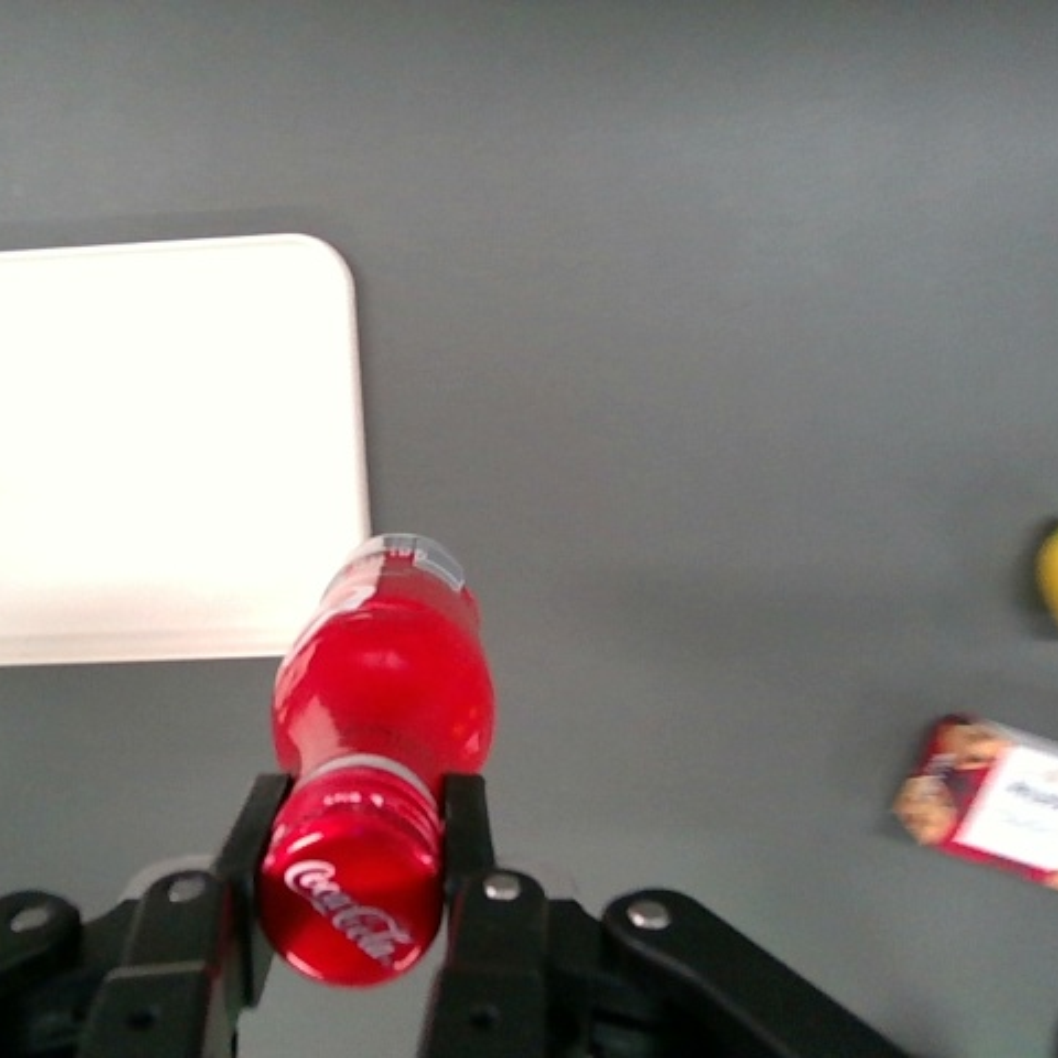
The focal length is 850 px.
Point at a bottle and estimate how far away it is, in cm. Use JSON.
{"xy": [382, 684], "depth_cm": 18.4}
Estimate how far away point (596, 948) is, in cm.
10.4
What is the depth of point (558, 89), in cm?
49.3
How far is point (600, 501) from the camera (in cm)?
54.6
